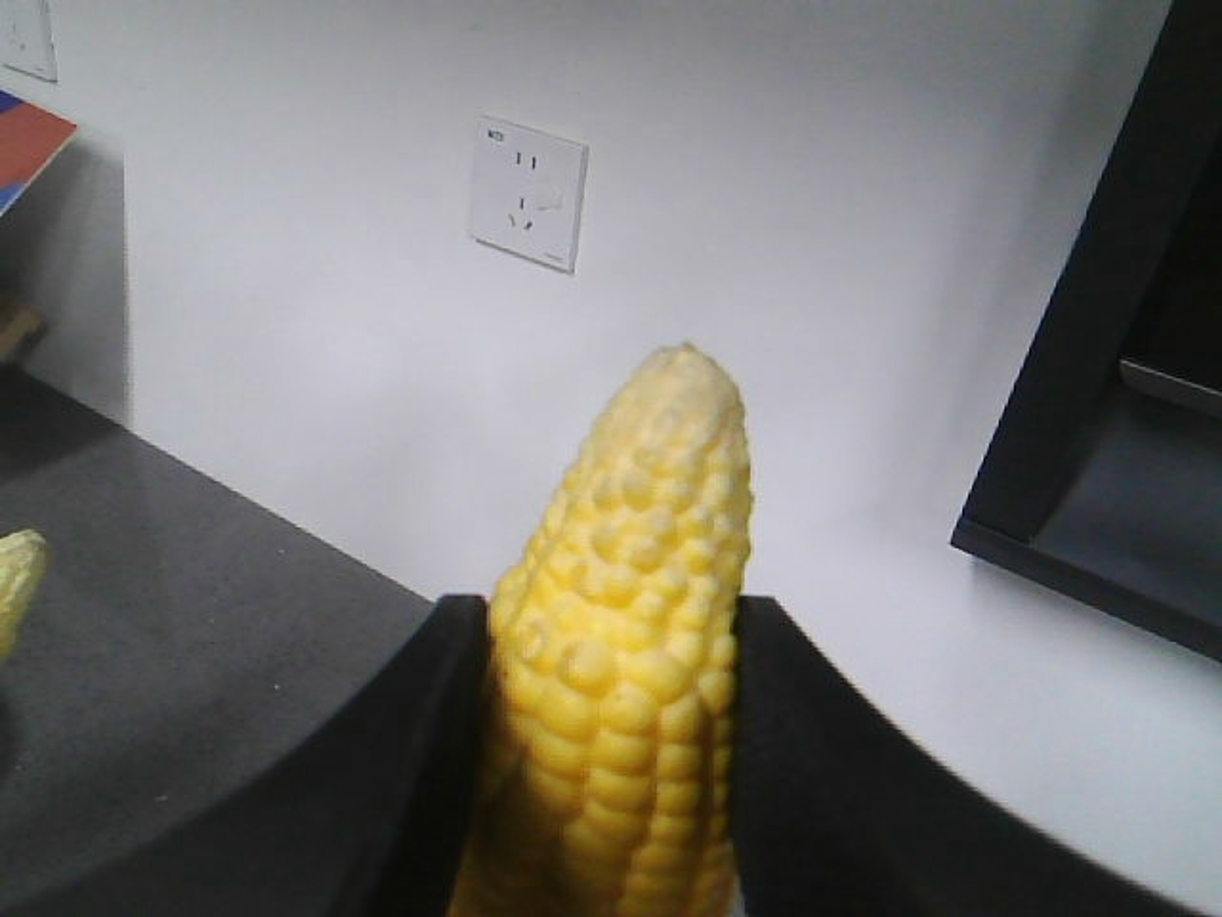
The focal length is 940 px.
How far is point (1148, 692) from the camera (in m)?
0.566
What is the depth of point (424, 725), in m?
0.083
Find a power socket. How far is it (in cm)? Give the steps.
Location: (527, 186)
Edge pixels: (519, 254), (533, 131)
Size in pixels = √((533 - 519)² + (254 - 131)²) = 124 px
True size ≈ 8.7 cm
Distance = focal length × true size / size in pixels = 940 × 8.7 / 124 = 66.0 cm
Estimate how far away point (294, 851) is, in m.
0.065
